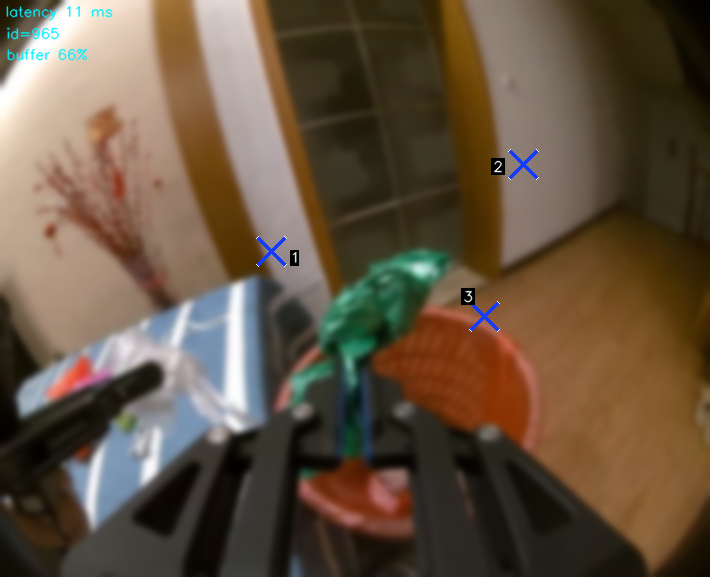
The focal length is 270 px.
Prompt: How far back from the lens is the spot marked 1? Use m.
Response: 1.017 m

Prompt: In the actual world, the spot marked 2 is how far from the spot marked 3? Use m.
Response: 0.946 m

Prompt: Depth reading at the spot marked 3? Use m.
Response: 1.363 m

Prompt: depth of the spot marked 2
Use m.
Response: 1.287 m

